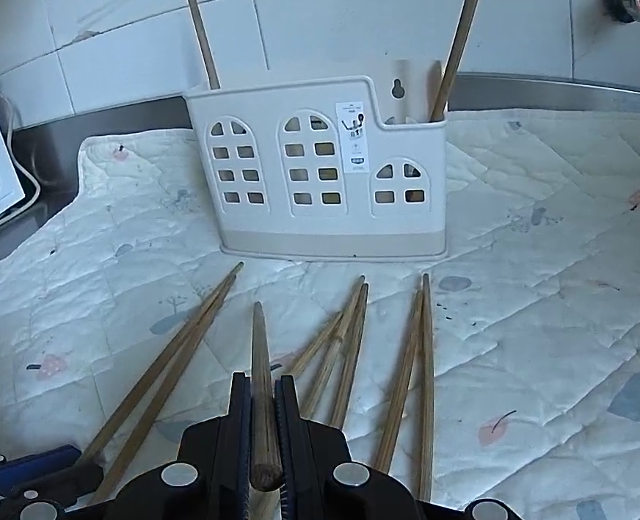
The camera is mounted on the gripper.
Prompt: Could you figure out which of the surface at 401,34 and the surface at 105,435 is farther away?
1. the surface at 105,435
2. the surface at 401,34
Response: 2. the surface at 401,34

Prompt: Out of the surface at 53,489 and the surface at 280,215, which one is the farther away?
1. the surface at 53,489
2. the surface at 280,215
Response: 2. the surface at 280,215

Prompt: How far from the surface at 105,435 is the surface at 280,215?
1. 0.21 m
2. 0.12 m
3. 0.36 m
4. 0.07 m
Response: 1. 0.21 m

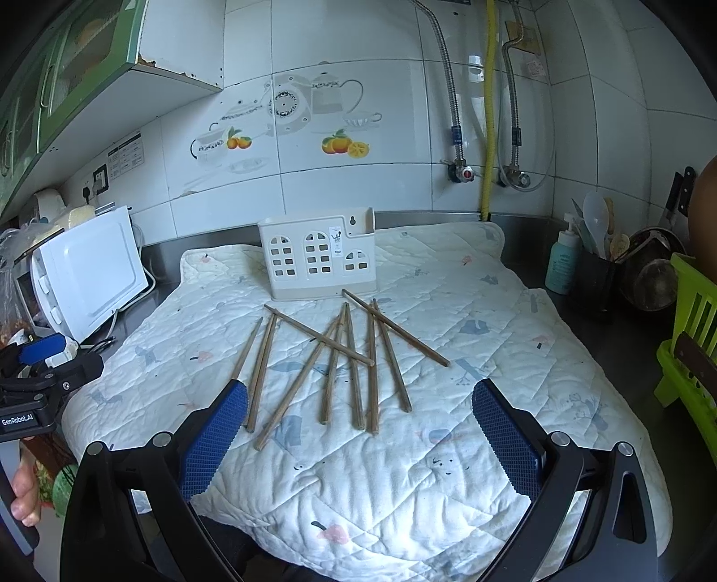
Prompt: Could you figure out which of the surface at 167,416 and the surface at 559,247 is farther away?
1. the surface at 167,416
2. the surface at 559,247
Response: 2. the surface at 559,247

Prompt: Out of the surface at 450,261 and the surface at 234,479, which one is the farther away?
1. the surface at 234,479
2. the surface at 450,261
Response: 2. the surface at 450,261

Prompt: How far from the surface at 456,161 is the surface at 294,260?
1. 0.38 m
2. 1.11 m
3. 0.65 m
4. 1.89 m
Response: 1. 0.38 m

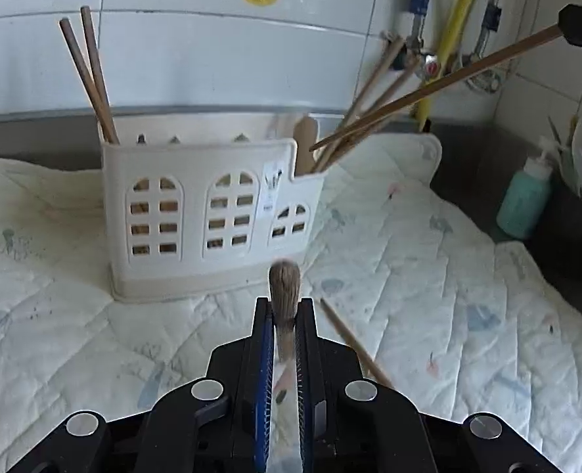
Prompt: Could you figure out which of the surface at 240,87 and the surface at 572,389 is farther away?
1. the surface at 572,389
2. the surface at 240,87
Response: 2. the surface at 240,87

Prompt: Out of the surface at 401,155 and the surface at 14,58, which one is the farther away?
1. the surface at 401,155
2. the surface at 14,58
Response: 1. the surface at 401,155

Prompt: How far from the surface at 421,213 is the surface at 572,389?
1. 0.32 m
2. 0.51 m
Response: 1. 0.32 m

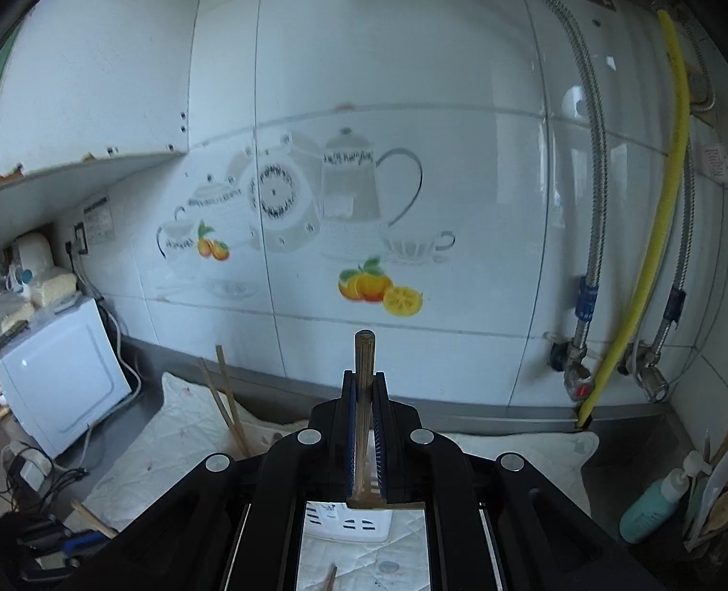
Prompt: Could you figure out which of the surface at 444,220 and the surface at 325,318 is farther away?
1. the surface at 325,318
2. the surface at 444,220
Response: 1. the surface at 325,318

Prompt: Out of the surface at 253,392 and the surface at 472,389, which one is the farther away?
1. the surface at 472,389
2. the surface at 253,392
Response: 2. the surface at 253,392

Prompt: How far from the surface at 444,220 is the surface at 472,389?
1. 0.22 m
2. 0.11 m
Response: 1. 0.22 m

